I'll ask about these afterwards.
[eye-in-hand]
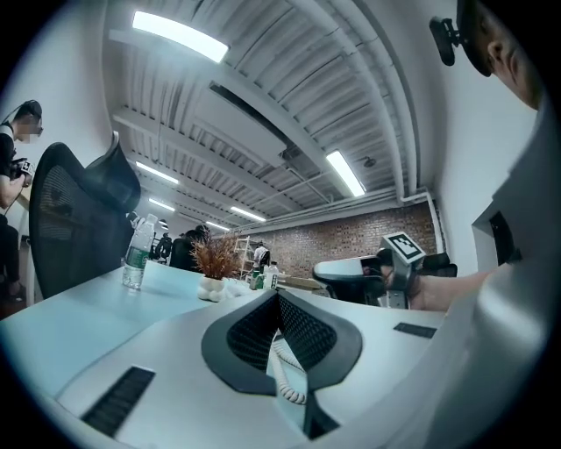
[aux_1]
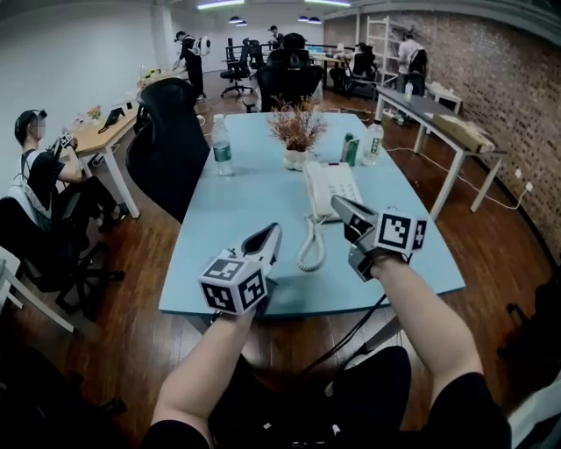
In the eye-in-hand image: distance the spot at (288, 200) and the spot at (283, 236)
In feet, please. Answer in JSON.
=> {"value_ft": 4.2}
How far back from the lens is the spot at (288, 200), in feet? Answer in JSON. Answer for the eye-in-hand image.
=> {"value_ft": 12.8}
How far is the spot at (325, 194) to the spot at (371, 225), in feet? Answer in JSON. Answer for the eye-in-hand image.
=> {"value_ft": 4.5}
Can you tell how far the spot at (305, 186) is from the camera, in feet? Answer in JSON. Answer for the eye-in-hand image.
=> {"value_ft": 10.7}
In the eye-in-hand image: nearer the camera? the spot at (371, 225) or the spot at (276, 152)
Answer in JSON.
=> {"value": "spot at (276, 152)"}
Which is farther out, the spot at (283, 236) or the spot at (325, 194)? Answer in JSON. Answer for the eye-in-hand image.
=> {"value": "spot at (283, 236)"}
